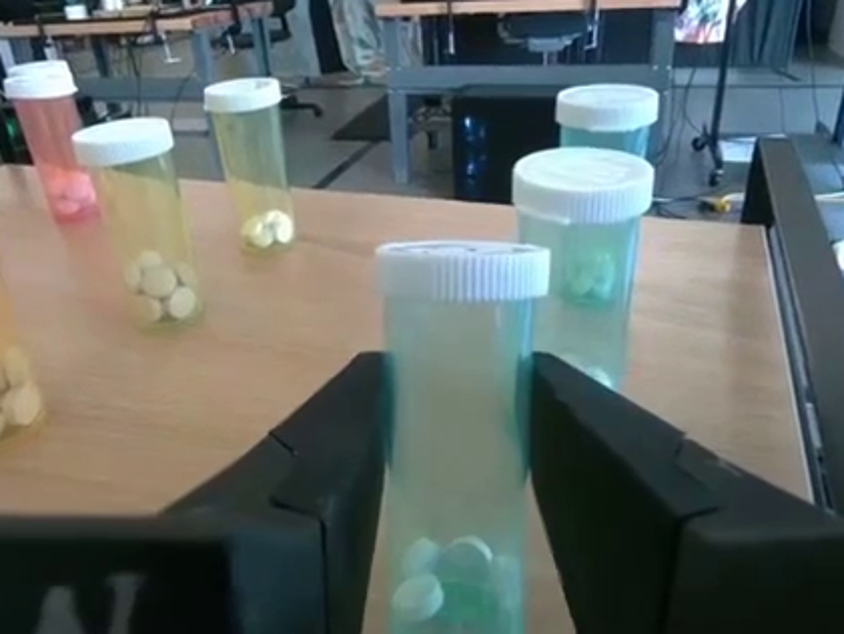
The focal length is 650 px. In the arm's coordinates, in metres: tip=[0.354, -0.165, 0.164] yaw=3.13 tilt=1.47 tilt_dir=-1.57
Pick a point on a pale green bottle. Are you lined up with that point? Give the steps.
Pale green bottle: at (460, 414)
Going straight down, the gripper lands at: (455, 377)
Offset right in the image ≈ 0.000 m
Offset up in the image ≈ -0.012 m
Image right, in the arm's axes = (cos(yaw), sin(yaw)) = (cos(3.13), sin(3.13)) = (-1.000, 0.012)
Image up, in the arm's axes = (-sin(yaw), cos(yaw)) = (-0.012, -1.000)
Move = offset right · image right + offset up · image up = 0.000 · (-1.000, 0.012) + (-0.012) · (-0.012, -1.000) = (0.000, 0.012) m
Target = tip + move = (0.354, -0.165) + (0.000, 0.012) = (0.354, -0.153) m
Distance to move = √(0.000² + 0.012²) = 0.012 m
Lined up (within 0.02 m)? 0.012 < 0.02, so yes
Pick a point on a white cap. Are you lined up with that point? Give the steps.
White cap: at (462, 273)
Going straight down, the gripper lands at: (455, 377)
Offset right in the image ≈ 0.002 m
Offset up in the image ≈ -0.008 m, after correcting for the viewing angle (in raw pixels, the point is above the landing spot)
Image right, in the arm's axes = (cos(yaw), sin(yaw)) = (cos(3.13), sin(3.13)) = (-1.000, 0.012)
Image up, in the arm's axes = (-sin(yaw), cos(yaw)) = (-0.012, -1.000)
Move = offset right · image right + offset up · image up = 0.002 · (-1.000, 0.012) + (-0.008) · (-0.012, -1.000) = (-0.002, 0.008) m
Target = tip + move = (0.354, -0.165) + (-0.002, 0.008) = (0.352, -0.157) m
Distance to move = √((-0.002)² + 0.008²) = 0.008 m
Lined up (within 0.02 m)? 0.008 < 0.02, so yes
